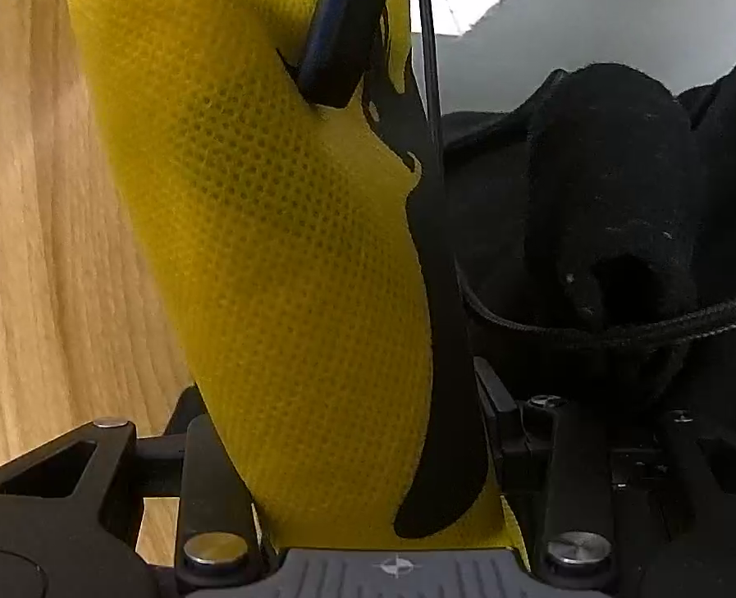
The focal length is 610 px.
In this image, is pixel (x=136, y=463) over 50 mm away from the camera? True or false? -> True.
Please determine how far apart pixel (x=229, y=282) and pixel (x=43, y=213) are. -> About 444 mm apart.
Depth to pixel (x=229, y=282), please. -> The depth is 86 mm.
